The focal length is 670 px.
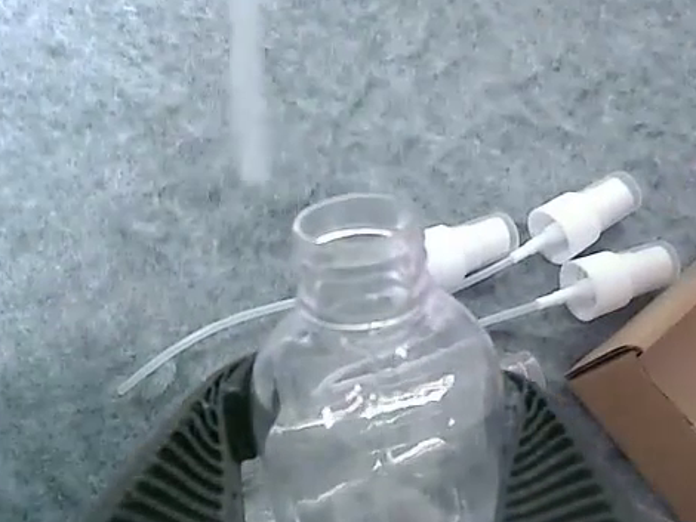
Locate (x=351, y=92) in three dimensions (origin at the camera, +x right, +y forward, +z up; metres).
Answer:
(0.002, 0.275, 0.069)

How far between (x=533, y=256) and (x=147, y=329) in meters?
0.14

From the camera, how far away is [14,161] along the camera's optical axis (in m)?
0.25

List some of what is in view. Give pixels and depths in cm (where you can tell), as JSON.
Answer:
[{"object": "clear open-necked bottle", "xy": [373, 410]}, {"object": "thin pale tube", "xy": [245, 53], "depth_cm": 27.2}]

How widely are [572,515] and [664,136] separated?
0.24 meters

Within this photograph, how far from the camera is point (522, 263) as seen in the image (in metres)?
0.26

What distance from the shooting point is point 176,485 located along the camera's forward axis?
0.10 meters

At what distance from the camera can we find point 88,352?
0.23 meters

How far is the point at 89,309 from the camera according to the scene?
23.9 cm

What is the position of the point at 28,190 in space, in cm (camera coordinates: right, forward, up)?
(-11.3, 25.1, 2.5)

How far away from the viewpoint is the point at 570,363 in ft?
0.81

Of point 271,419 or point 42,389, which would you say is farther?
point 42,389

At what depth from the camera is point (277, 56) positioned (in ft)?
0.90

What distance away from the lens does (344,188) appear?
0.26m

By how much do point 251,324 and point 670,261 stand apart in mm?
163

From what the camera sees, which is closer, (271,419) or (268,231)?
(271,419)

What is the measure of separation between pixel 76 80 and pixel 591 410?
22.8 centimetres
